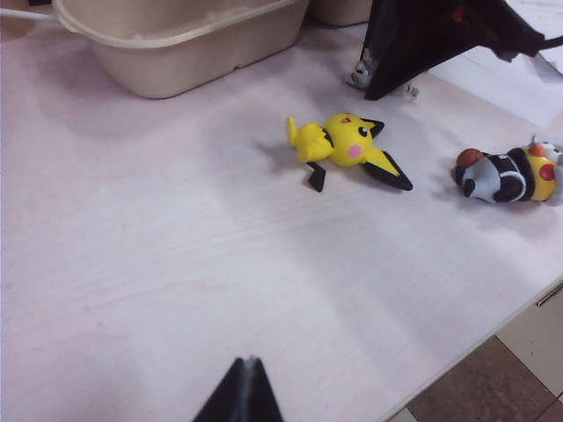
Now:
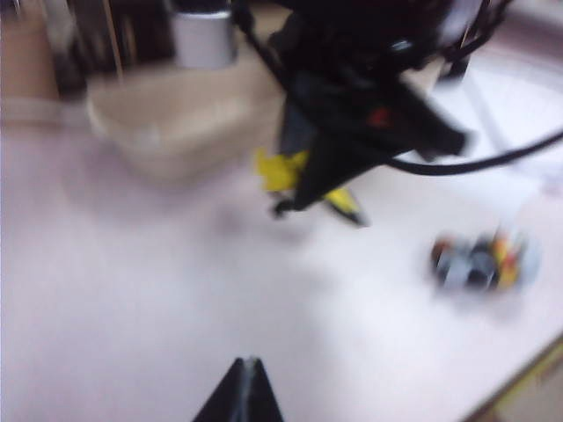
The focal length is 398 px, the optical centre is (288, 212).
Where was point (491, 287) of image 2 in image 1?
[525, 196]
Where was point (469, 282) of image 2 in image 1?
[500, 191]
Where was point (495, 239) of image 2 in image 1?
[533, 143]
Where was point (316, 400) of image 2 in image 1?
[329, 321]
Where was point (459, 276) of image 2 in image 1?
[489, 184]
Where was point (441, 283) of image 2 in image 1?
[467, 193]
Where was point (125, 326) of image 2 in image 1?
[114, 248]
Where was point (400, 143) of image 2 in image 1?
moved
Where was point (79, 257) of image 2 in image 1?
[58, 175]
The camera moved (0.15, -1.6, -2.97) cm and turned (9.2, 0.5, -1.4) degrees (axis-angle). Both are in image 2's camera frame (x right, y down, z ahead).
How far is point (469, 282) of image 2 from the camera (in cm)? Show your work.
In image 1: (500, 191)
Lens distortion: small
Without the rotation = (500, 191) rotated by (-9.2, -0.5, 1.4) degrees = (496, 260)
Disparity in x = 496 - 469 = 27 px
Pixels from centre = 496 - 288 = 208 px
Depth = (focal length × move right - pixels from centre × move ahead) / disparity = (398 × 0.15 - 208 × (-2.97)) / 27 = (59.7 - (-617.76)) / 27 = 677.46 / 27 = 25.1 cm
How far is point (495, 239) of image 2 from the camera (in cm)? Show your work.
In image 1: (533, 143)
Lens distortion: small
Without the rotation = (533, 143) rotated by (-9.2, -0.5, 1.4) degrees = (526, 214)
Disparity in x = 526 - 495 = 31 px
Pixels from centre = 526 - 288 = 238 px
Depth = (focal length × move right - pixels from centre × move ahead) / disparity = (398 × 0.15 - 238 × (-2.97)) / 31 = (59.7 - (-706.86)) / 31 = 766.56 / 31 = 24.7 cm
